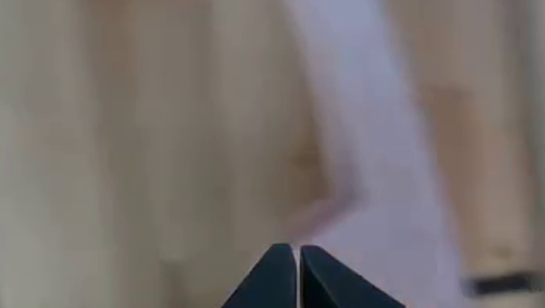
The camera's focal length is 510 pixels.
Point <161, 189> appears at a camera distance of 26.7 centimeters.
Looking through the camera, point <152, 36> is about 26.5 centimeters away.
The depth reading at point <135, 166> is 26.7 centimeters.
